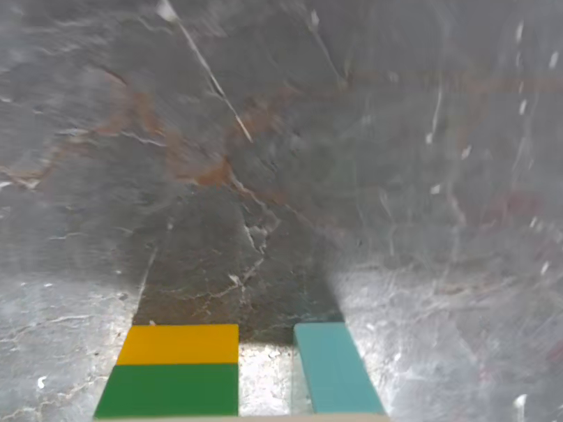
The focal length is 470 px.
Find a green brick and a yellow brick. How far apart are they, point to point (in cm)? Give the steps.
Green brick: at (144, 390), depth ≈ 11.1 cm
Yellow brick: at (158, 343), depth ≈ 12.7 cm
Difference across the image ≈ 0.6 cm
Depth difference = 12.7 - 11.1 = 1.6 cm
Distance = √(difference across the image² + depth difference²) = √(0.6² + 1.6²) = 1.7 cm
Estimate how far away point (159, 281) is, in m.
0.133
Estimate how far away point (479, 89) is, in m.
0.121
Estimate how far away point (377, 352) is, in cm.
14.0
